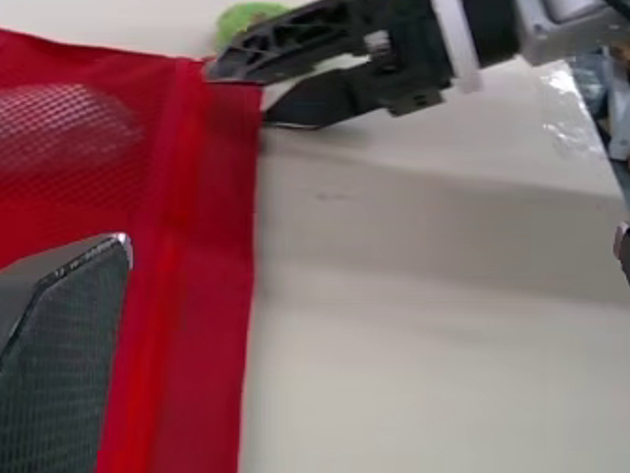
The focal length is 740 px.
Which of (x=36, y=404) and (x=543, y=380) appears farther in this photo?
(x=543, y=380)

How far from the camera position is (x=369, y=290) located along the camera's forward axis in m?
0.307

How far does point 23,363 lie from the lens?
69 millimetres

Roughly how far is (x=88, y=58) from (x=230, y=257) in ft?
0.541

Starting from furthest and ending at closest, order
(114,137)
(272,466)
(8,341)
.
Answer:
(114,137)
(272,466)
(8,341)

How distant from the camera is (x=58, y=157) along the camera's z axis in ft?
1.091

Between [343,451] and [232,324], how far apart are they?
0.208 feet

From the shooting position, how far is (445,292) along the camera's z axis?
0.311 metres

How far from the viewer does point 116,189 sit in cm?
32.2

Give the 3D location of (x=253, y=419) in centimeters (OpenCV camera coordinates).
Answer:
(-2.1, 6.4, 26.0)

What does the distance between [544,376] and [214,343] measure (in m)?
0.126

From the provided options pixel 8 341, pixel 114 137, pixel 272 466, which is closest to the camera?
pixel 8 341

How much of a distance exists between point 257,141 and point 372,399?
148mm

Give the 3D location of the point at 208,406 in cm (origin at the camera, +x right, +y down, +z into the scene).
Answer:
(-3.6, 5.8, 25.5)

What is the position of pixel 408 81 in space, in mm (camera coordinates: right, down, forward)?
(41, -67, 315)

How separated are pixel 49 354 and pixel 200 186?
0.260 meters

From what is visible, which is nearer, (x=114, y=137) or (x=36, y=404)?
(x=36, y=404)

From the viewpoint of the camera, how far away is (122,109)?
361 millimetres

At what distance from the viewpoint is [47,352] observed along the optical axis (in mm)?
75

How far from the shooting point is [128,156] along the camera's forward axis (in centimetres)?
33.8

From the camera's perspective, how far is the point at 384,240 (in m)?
0.330

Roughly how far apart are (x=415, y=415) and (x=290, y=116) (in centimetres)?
16.6

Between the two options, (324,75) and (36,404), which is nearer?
(36,404)
